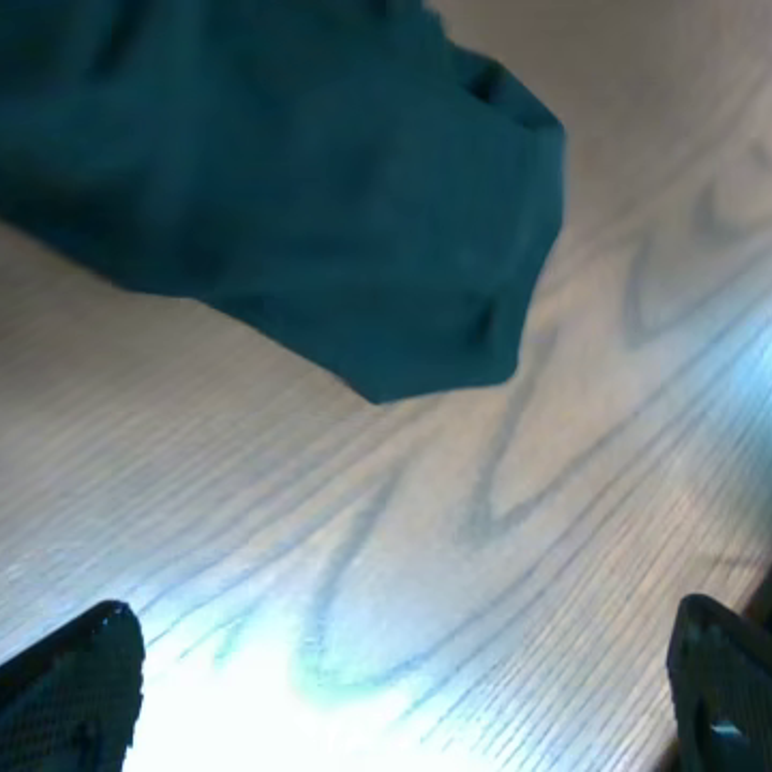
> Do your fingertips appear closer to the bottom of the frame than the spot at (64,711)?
no
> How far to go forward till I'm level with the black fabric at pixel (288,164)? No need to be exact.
0.18 metres
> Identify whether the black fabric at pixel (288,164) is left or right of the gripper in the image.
left
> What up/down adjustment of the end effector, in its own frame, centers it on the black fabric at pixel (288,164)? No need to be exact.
up: 0.04 metres
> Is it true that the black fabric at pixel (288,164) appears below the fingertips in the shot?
no
